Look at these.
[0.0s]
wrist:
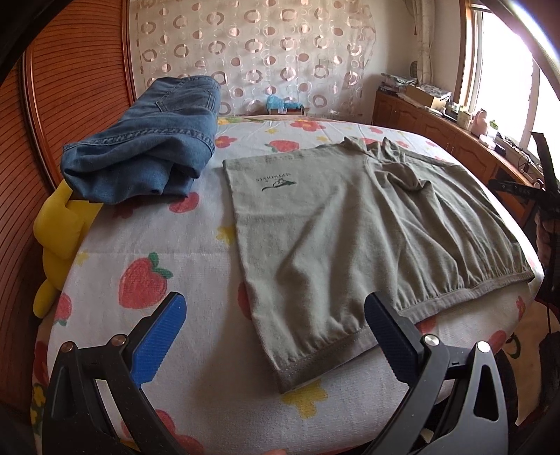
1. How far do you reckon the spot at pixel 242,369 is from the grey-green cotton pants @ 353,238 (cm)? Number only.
12.8
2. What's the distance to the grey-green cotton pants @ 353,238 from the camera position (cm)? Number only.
16.9
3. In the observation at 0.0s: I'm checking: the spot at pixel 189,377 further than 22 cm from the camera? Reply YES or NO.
NO
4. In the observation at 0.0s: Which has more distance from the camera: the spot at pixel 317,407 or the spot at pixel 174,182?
spot at pixel 174,182
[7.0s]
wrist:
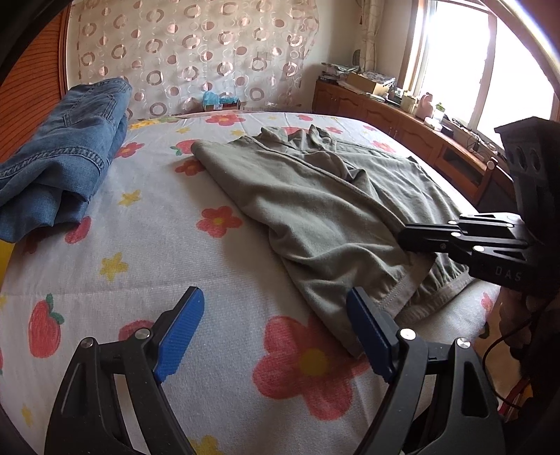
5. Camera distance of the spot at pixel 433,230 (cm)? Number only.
14.1
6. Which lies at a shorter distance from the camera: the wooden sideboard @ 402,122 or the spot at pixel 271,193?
spot at pixel 271,193
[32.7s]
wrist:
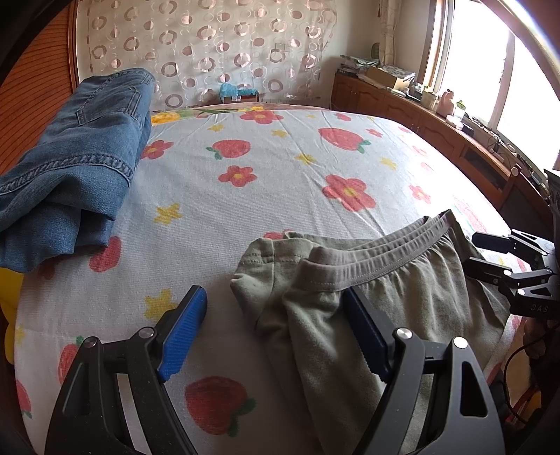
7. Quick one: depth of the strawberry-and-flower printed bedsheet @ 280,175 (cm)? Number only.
20.3
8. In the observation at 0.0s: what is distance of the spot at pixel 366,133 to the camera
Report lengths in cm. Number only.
37.8
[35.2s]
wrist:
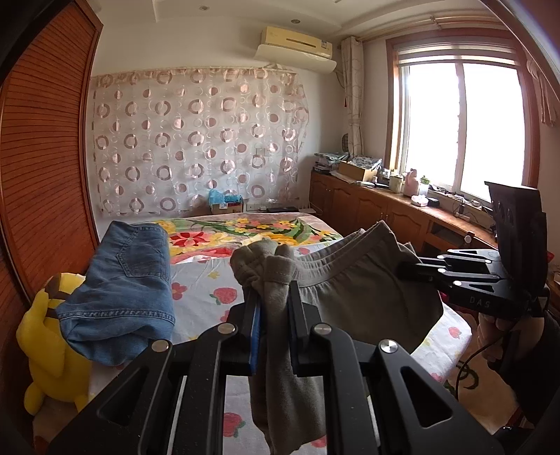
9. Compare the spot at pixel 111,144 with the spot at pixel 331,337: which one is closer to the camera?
spot at pixel 331,337
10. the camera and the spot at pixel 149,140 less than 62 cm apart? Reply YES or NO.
NO
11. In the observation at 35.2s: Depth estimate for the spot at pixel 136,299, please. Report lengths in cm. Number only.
23.9
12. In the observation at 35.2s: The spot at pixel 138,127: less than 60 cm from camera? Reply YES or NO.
NO
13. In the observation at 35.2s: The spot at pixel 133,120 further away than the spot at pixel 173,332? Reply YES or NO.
YES
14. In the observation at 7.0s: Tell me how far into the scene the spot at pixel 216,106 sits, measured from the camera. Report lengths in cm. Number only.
151.5
